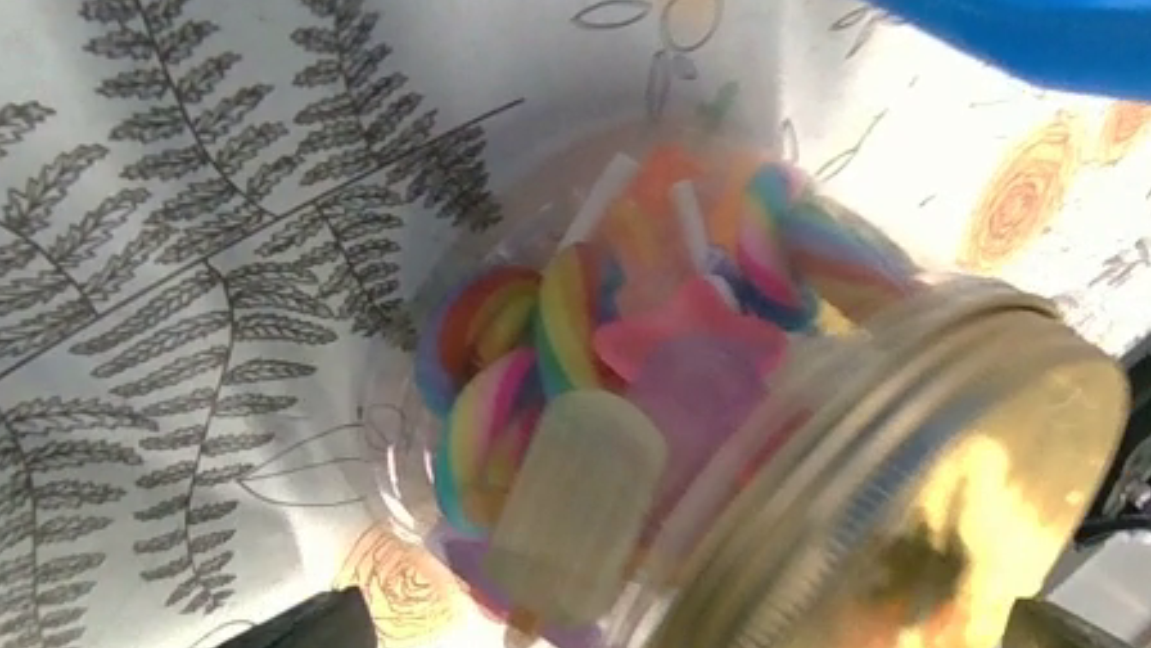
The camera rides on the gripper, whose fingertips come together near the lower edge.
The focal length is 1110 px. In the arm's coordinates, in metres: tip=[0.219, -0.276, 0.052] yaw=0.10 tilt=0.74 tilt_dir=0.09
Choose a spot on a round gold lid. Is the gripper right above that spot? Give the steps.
Round gold lid: at (895, 528)
Going straight down, the gripper lands at: (683, 621)
Offset right in the image ≈ 0.008 m
Offset up in the image ≈ 0.036 m
Image right, in the arm's axes = (cos(yaw), sin(yaw)) = (cos(0.10), sin(0.10)) = (0.995, 0.100)
Image up, in the arm's axes = (-sin(yaw), cos(yaw)) = (-0.100, 0.995)
Move = offset right × image right + offset up × image up = 0.008 × (0.995, 0.100) + 0.036 × (-0.100, 0.995) = (0.004, 0.037) m
Goal = tip + move = (0.219, -0.276) + (0.004, 0.037) = (0.223, -0.239) m
Distance to move = √(0.004² + 0.037²) = 0.037 m
Lined up (within 0.02 m)? 0.037 ≥ 0.02, so no
